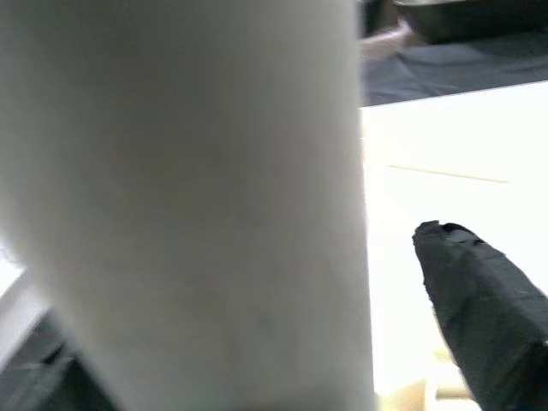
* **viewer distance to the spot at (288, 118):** 5.3 centimetres.
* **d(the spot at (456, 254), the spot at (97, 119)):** 7.6 centimetres.
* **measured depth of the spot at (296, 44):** 4.9 centimetres.
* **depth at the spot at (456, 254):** 7.8 centimetres.
